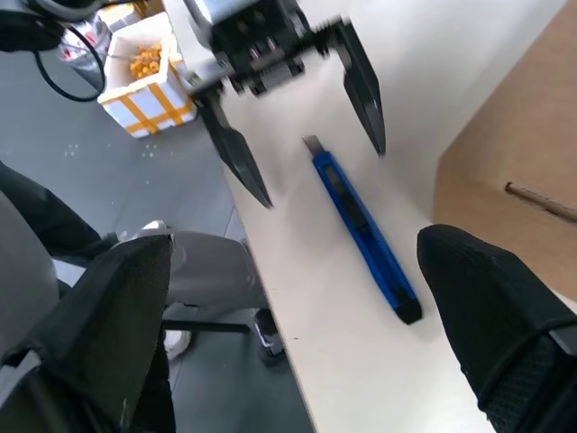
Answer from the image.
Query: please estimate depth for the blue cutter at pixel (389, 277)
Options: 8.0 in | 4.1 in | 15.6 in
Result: 8.0 in
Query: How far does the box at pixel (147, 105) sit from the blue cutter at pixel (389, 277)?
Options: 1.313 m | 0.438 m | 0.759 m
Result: 1.313 m
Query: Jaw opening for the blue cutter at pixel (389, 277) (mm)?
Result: 16 mm
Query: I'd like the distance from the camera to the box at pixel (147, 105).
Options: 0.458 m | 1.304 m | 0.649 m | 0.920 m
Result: 1.304 m
